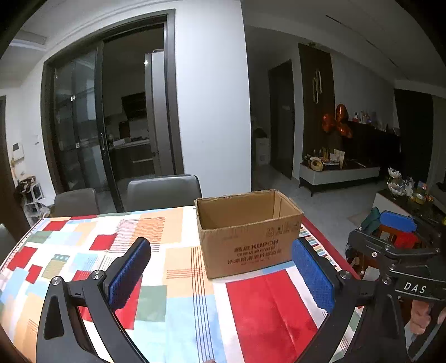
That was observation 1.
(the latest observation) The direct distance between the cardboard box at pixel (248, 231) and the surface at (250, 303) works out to 16.2 cm.
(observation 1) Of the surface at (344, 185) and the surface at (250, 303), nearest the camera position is the surface at (250, 303).
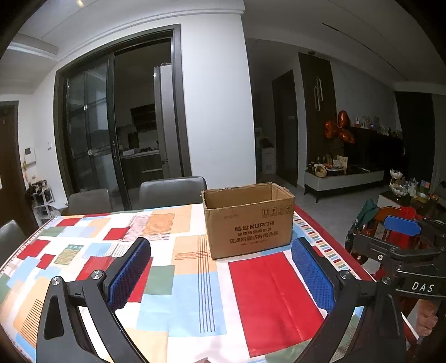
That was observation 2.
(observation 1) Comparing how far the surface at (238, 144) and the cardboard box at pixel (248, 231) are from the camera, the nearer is the cardboard box at pixel (248, 231).
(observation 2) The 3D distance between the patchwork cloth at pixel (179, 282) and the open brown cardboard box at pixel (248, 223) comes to 22.4 cm.
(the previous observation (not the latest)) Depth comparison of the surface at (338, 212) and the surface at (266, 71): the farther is the surface at (266, 71).
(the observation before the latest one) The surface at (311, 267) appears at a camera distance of 8.0 cm.
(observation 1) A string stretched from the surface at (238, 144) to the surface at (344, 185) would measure 226.0 cm.
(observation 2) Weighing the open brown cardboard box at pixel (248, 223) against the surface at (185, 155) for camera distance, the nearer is the open brown cardboard box at pixel (248, 223).
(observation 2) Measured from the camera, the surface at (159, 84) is 141.8 cm away.
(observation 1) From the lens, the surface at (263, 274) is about 37.8 cm away.
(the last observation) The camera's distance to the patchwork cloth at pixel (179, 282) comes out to 36.1 cm.
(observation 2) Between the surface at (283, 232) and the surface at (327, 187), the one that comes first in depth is the surface at (283, 232).
